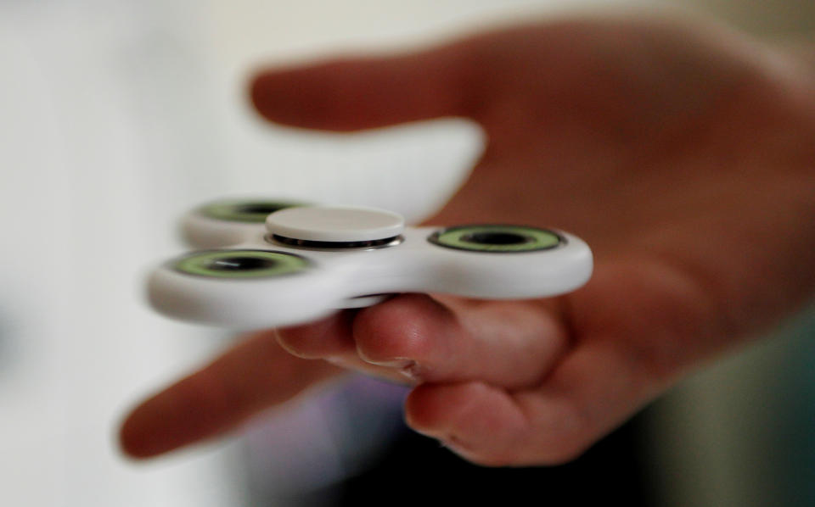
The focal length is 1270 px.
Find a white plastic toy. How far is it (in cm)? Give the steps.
Position in the image: (349, 262)
Edges: (152, 275), (590, 255)
Size in pixels = √((590 - 152)² + (275 - 255)²) = 438 px
Actual size ≈ 7.1 cm
Depth = focal length · actual size / size in pixels = 1270 · 7.1 / 438 = 20.6 cm
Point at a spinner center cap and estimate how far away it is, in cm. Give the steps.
Position in the image: (335, 223)
Edges: (266, 223), (403, 225)
Size in pixels = √((403 - 266)² + (225 - 223)²) = 137 px
Actual size ≈ 2.4 cm
Depth = focal length · actual size / size in pixels = 1270 · 2.4 / 137 = 22.2 cm
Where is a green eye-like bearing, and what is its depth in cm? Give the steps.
Position in the image: (241, 264)
Edges: (173, 265), (309, 264)
Size in pixels = √((309 - 173)² + (265 - 264)²) = 136 px
Actual size ≈ 2.1 cm
Depth = focal length · actual size / size in pixels = 1270 · 2.1 / 136 = 19.6 cm
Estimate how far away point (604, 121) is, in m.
0.311
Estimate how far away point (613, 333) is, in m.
0.238
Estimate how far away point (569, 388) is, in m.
0.226
